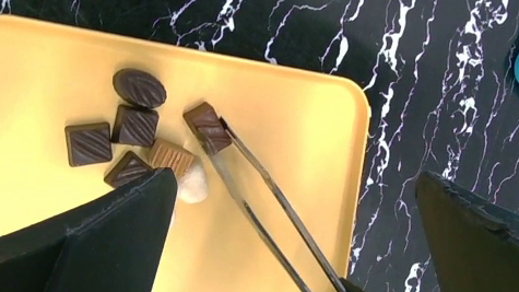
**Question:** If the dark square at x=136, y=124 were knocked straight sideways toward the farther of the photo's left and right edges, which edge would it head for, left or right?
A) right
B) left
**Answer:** A

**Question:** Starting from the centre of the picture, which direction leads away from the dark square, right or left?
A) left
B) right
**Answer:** B

